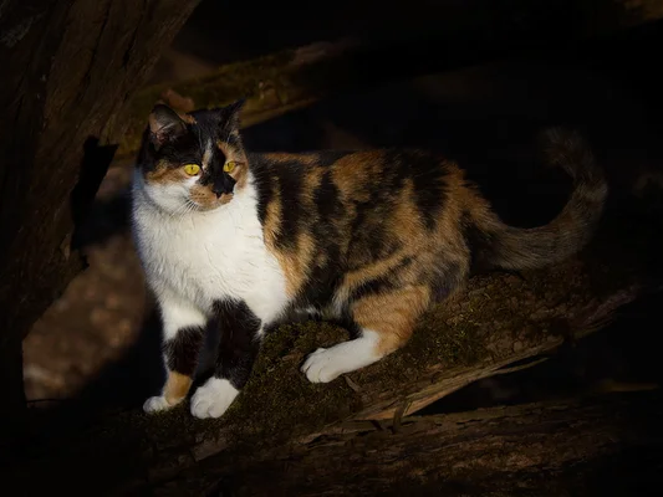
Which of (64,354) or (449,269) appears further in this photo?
(64,354)

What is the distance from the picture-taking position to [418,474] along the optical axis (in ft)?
9.08

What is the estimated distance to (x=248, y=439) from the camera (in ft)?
9.19

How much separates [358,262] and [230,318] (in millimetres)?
478

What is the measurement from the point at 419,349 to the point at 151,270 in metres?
0.97

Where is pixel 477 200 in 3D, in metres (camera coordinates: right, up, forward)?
(0.51, 0.17, 2.99)

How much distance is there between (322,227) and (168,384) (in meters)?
0.77

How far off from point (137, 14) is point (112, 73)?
23 centimetres

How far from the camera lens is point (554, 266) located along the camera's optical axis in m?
3.15

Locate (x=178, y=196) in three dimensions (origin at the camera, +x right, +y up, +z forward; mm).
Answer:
(-492, 166, 2751)

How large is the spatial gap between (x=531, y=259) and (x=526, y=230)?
0.34 ft

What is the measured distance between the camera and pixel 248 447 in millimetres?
2785

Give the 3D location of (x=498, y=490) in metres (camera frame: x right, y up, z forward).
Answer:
(0.52, -0.76, 2.69)

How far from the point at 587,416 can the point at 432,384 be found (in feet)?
1.74

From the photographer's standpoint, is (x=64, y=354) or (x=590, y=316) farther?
(x=64, y=354)

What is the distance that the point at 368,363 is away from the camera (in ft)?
9.74

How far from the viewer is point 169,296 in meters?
3.01

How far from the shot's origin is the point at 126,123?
338 centimetres

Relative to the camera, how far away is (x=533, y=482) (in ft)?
8.86

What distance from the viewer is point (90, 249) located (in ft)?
19.3
